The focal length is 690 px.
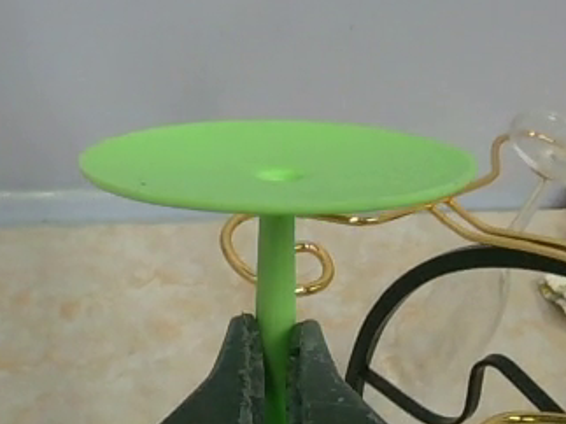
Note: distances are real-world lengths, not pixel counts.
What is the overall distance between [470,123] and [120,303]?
395 mm

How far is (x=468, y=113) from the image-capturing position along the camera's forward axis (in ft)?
2.275

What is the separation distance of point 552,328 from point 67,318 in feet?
1.466

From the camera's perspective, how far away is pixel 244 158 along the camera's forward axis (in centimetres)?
13.8

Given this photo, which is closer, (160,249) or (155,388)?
(155,388)

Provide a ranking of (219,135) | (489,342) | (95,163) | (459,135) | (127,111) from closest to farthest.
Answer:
(95,163)
(219,135)
(127,111)
(489,342)
(459,135)

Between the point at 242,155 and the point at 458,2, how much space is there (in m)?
0.508

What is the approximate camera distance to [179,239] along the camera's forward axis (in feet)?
2.014

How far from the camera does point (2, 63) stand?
51.0cm

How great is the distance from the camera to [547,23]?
0.639m

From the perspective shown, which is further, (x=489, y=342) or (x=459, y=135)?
(x=459, y=135)

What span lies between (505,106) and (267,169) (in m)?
0.620

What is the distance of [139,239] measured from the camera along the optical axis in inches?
23.68

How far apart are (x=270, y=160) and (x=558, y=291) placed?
0.596 metres

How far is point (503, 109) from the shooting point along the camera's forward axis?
0.704 metres

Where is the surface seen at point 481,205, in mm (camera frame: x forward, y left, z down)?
(777, -223, -6)

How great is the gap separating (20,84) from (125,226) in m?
0.151

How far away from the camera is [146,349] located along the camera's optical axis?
1.705ft

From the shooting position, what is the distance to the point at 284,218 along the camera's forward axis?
0.128 metres

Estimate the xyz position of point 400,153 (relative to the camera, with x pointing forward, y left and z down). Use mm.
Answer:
(142, -24, -12)

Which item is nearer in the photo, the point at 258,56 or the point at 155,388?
the point at 155,388

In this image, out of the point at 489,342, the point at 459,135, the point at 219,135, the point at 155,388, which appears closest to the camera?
the point at 219,135

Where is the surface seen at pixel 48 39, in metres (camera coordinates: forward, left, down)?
(0.507, 0.173, -0.126)
